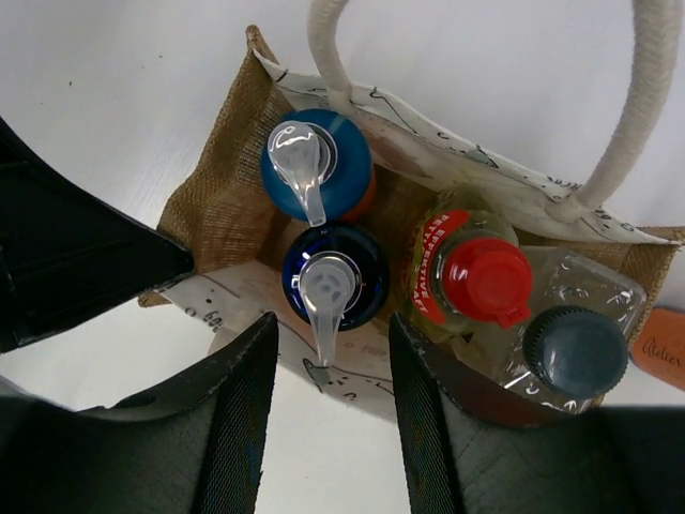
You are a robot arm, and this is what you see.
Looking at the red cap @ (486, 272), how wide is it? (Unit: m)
Roughly 0.030m.
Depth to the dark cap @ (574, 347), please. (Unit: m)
Roughly 0.157m.
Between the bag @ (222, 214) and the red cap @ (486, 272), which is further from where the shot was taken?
The bag.
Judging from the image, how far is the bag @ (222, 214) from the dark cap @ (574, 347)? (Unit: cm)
Roughly 18.4cm.
